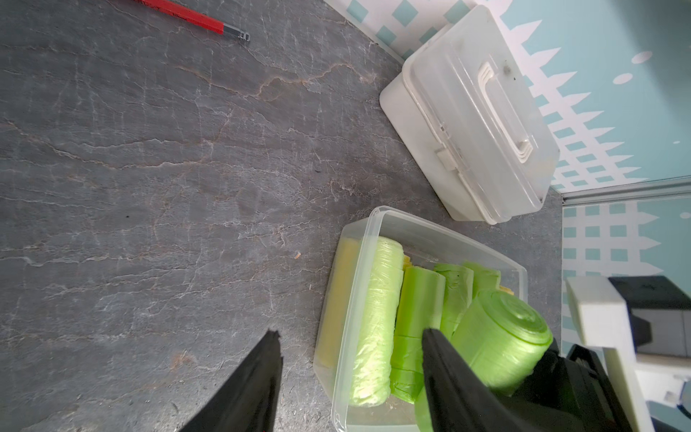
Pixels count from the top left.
The side of the image the red-sleeved L-shaped hex key near (214,26) must move toward to reach the handle near (522,147) is the right.
If the robot picked up the handle near (522,147), it would carry it to the green roll near (370,390) by moving it to the left in the frame.
the depth move for the green roll near (370,390) to reach the handle near (522,147), relative to the camera, is farther
